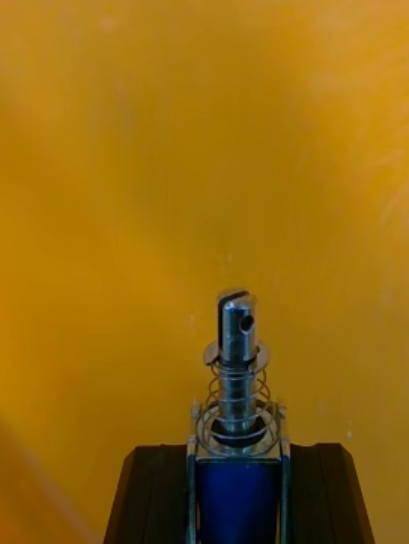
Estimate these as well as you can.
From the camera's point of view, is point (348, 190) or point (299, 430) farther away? point (299, 430)
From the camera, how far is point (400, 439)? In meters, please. approximately 0.159 meters
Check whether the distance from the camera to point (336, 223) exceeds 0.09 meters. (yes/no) yes
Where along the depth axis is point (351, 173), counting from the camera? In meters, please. approximately 0.128 meters
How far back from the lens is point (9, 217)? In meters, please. approximately 0.138 meters
